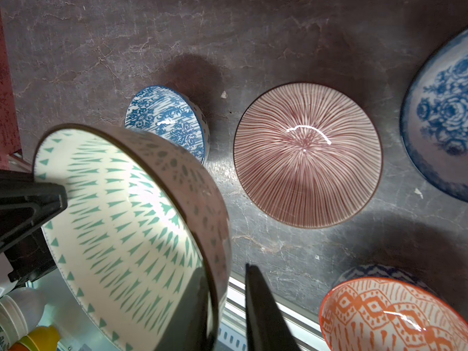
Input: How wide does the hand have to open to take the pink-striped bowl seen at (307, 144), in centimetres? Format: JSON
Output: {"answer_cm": 11.4}
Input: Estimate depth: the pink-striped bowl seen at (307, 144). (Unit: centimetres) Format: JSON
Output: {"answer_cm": 22.5}
